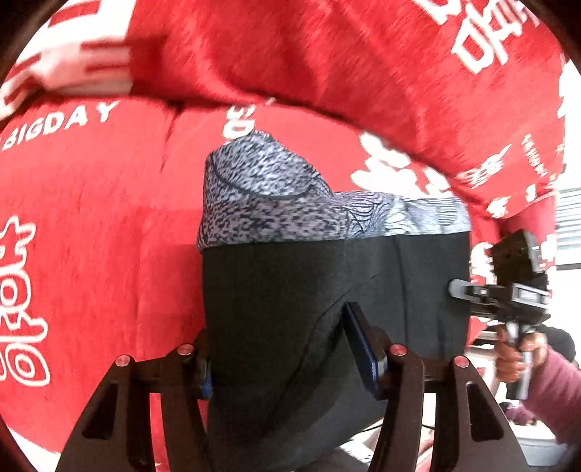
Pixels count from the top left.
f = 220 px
Quick sanity check: the folded black pants seen at (x=291, y=298) more than 20 centimetres out from the camera? Yes or no? Answer: No.
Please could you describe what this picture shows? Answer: A black fabric item with a speckled grey band lies on red cloth with white lettering, with dark gripper fingers at the bottom and a person's hand holding a device at the right.
distance camera the surface at (x=226, y=420)
Don't use digits. Answer: Nine centimetres.
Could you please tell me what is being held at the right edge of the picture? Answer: It is a black handheld device with a grey metallic part, held in a person's hand.
Farther one, the grey patterned waistband seen at (x=276, y=196) or the surface at (x=186, y=183)? Answer: The surface at (x=186, y=183).
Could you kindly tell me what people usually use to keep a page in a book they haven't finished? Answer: A bookmark
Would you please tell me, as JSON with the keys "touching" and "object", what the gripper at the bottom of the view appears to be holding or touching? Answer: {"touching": true, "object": "black fabric item with a speckled grey band"}
